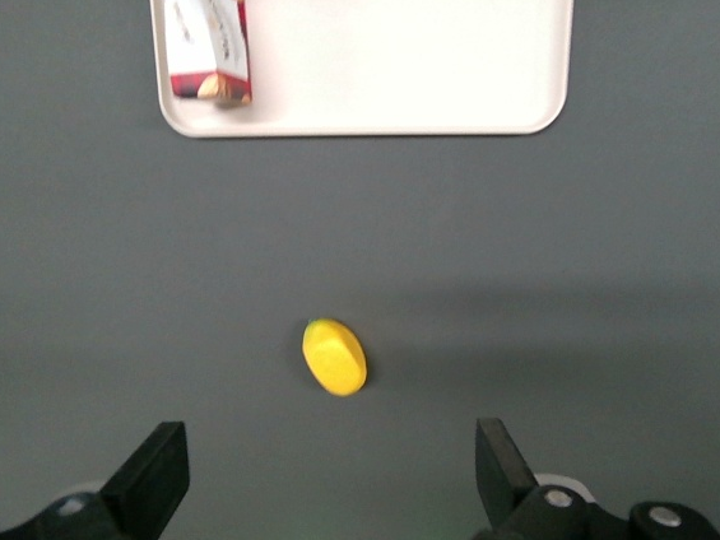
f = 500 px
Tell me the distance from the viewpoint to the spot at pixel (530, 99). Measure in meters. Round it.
0.45 m.
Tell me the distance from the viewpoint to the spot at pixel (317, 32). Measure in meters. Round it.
0.45 m.
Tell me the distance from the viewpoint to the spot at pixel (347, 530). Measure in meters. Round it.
0.58 m.
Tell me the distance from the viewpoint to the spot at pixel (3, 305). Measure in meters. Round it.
0.54 m.
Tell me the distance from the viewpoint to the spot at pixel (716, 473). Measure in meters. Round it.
0.54 m.
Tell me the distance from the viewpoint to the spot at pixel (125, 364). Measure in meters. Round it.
0.55 m.
